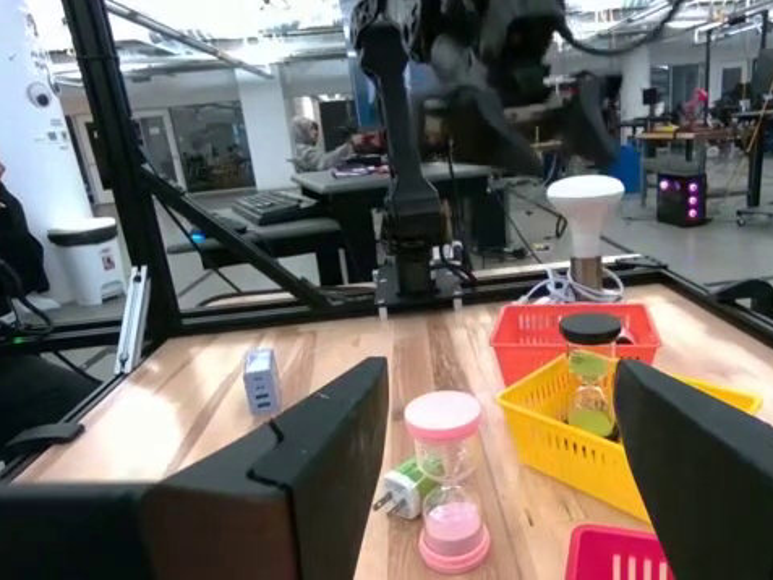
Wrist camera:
**Question:** Range to the red basket seen at x=525, y=355? (in centimeters)
**Answer:** around 48.6 centimetres

**Question:** Give the along-axis distance from the fingertip plane to the hourglass seen at x=443, y=412. (in centimeters)
**Answer:** around 16.0 centimetres

**Question:** How far is the hourglass seen at x=443, y=412 displaced vertically from the end effector's aim, in the end effector frame? (in centimeters)
**Answer:** down: 11.2 centimetres

**Question:** Operator check: the red basket seen at x=525, y=355 left or right of TCP?
**Answer:** right

**Question:** Does the hourglass seen at x=443, y=412 appear on the left or right relative to the tool tip?
**Answer:** left

